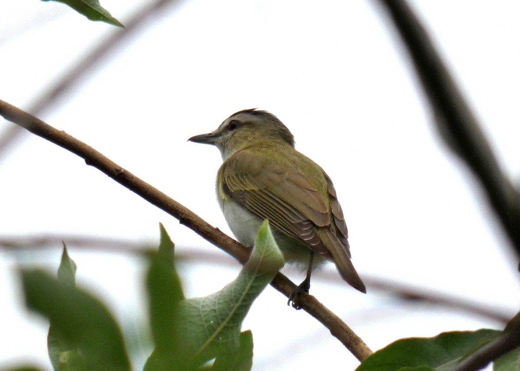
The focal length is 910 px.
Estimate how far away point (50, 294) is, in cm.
15.9
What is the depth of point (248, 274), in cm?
17.6
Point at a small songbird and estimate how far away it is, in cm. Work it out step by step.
Location: (278, 194)
Endpoints: (224, 121), (361, 291)
Span in the image = sqrt((361 - 224)**2 + (291 - 121)**2) = 218 px
Physical span ~ 8.9 cm
Distance from the camera = focal length * physical span / span in the image = 910 * 8.9 / 218 = 37.2 cm
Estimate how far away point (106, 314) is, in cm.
16.1
